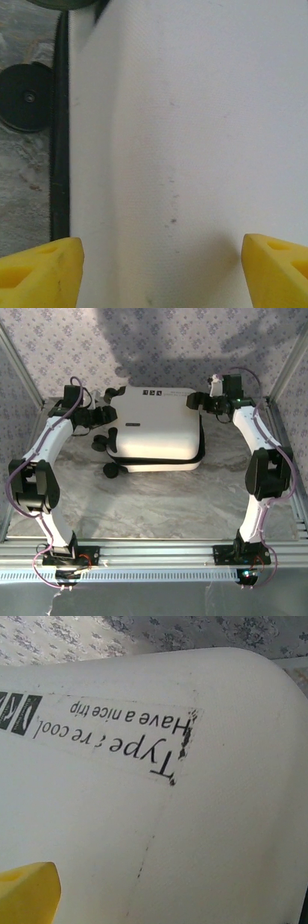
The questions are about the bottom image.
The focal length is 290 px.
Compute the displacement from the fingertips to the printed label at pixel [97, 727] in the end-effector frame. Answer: You'd move 44 mm left, 28 mm up and 66 mm forward.
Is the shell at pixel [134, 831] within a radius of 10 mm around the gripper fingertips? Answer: No.
